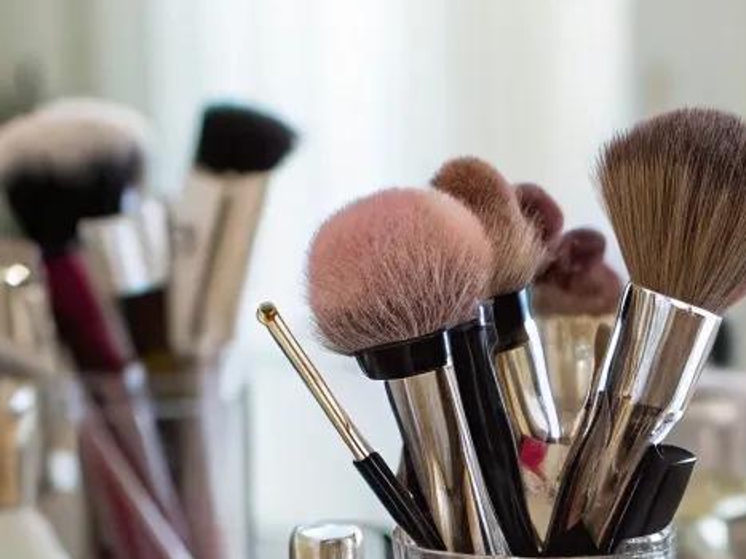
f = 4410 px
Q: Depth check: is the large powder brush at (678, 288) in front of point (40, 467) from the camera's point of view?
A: yes
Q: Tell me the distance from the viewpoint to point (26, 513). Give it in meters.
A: 1.29 meters
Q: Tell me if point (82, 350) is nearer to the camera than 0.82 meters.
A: no
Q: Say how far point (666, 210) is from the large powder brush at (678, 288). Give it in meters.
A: 0.02 meters
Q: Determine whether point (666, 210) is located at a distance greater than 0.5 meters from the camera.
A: yes
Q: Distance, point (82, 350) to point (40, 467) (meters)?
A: 0.04 meters
